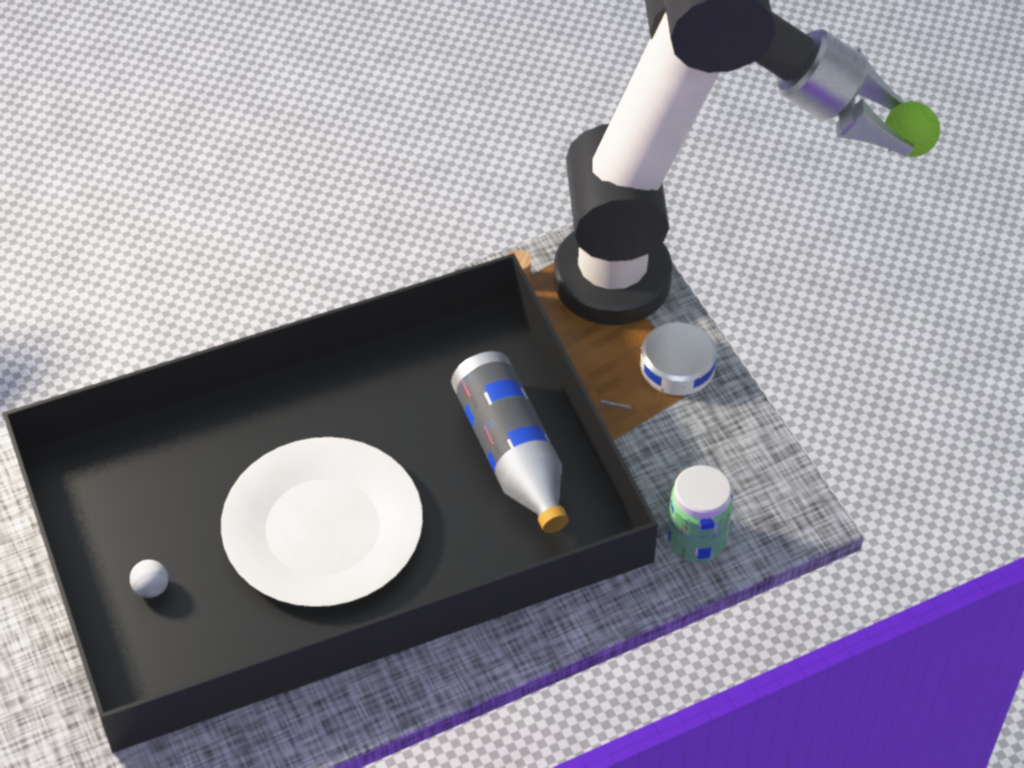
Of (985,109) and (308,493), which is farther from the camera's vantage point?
(985,109)

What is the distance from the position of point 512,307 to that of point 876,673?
29.43 inches

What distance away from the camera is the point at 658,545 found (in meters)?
2.292

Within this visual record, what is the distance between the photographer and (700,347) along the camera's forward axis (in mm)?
2408

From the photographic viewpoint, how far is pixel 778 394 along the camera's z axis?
350.4 cm

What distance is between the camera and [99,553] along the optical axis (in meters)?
2.284

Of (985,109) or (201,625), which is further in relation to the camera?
(985,109)

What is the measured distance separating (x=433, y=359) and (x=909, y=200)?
1566 millimetres

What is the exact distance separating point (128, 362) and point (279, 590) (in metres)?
1.393

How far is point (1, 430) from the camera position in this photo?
3466mm

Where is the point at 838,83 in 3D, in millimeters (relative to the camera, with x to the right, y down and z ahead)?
(347, -319, 2260)

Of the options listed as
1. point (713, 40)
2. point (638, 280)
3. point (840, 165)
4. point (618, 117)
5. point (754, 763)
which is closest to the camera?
point (754, 763)

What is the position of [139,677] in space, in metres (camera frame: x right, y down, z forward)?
(-0.384, 0.303, 2.194)

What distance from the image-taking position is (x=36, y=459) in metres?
2.358

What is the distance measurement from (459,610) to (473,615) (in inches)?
0.98

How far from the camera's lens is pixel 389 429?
2381mm

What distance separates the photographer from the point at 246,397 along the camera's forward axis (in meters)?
2.408
